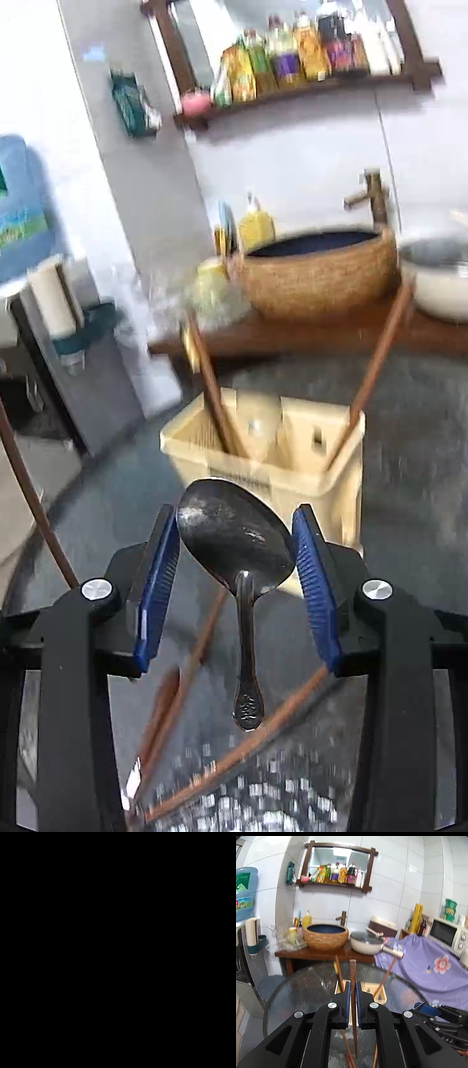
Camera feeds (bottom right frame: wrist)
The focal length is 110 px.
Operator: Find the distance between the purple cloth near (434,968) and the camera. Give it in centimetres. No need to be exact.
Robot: 70 cm
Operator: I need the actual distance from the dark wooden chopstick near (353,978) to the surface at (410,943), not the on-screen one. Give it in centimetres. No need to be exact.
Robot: 109 cm
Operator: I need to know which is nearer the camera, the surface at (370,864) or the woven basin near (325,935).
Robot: the woven basin near (325,935)
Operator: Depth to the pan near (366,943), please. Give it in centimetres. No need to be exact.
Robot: 80 cm
